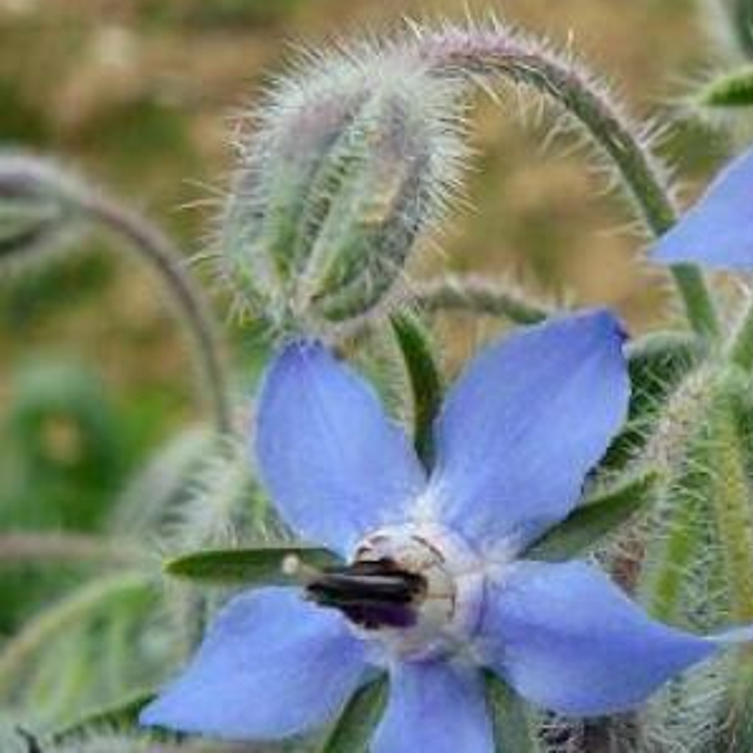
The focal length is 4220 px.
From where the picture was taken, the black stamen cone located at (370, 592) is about 175 millimetres away.
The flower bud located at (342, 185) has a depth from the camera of 181 millimetres.
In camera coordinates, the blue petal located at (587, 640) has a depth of 172 millimetres.
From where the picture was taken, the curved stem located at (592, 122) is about 193 millimetres away.
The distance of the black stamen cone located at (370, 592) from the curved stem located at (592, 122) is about 28 millimetres.
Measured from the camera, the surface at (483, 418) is 179 millimetres away.
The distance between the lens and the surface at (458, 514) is 180 millimetres.
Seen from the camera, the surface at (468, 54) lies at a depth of 186 millimetres.
